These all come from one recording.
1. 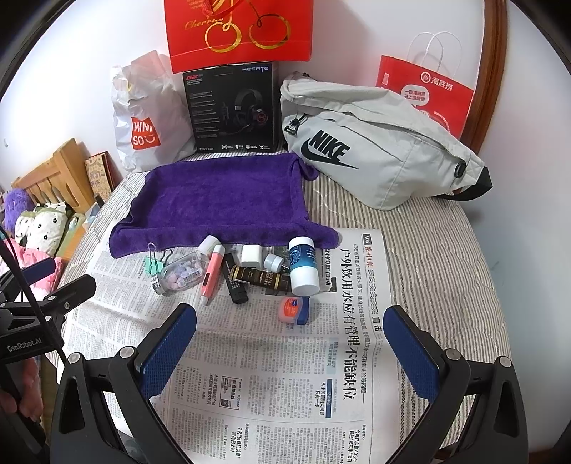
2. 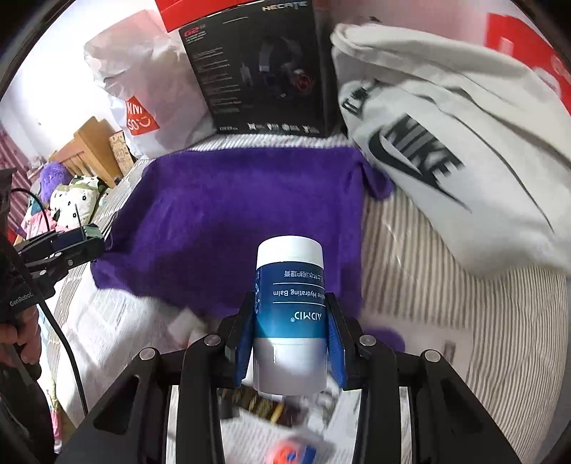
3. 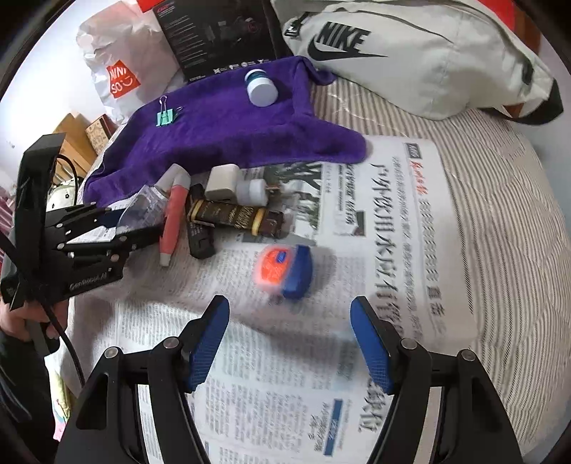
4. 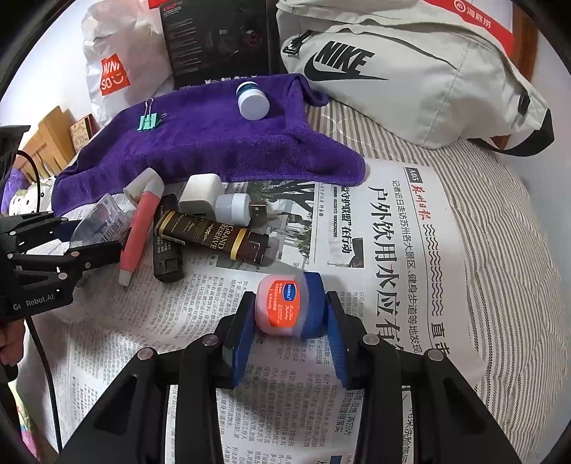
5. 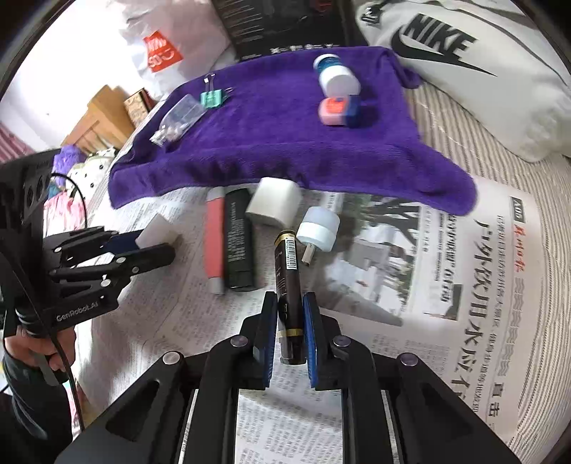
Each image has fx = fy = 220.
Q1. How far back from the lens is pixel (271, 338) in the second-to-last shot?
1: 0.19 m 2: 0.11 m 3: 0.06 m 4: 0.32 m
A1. 2

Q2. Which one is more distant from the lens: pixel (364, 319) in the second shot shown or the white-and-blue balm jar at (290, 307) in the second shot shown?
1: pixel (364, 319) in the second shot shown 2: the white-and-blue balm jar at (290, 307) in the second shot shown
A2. 1

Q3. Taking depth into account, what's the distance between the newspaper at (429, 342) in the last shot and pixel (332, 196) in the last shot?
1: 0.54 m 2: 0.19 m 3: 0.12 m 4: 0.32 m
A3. 3

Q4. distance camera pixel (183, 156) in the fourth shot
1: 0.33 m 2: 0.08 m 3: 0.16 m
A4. 3

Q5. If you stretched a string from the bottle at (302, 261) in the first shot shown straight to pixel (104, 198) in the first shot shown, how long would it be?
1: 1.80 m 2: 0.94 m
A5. 2

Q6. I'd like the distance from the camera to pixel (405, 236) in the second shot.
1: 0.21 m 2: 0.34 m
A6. 1

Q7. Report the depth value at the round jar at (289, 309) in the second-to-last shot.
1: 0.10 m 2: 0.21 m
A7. 1

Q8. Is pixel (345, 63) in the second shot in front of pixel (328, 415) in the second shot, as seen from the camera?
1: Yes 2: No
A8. 2

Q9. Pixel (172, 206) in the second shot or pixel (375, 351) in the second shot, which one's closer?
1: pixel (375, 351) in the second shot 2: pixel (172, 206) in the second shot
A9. 1

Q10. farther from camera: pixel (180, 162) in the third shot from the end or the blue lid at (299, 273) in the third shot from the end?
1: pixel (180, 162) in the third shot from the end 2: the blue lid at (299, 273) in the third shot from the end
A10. 1

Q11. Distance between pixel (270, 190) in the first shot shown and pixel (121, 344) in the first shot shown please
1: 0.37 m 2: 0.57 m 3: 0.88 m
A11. 1

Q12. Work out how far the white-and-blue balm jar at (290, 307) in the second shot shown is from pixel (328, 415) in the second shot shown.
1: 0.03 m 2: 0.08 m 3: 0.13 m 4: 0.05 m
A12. 3

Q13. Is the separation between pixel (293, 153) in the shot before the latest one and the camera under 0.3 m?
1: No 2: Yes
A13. 2

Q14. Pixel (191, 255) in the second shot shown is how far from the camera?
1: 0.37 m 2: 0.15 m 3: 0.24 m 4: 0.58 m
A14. 3

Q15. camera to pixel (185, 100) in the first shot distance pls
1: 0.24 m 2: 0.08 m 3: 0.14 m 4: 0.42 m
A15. 4

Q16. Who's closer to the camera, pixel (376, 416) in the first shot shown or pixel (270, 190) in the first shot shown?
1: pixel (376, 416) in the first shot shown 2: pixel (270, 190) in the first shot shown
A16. 1

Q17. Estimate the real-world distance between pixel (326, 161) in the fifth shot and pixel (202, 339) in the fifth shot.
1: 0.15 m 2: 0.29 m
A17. 1

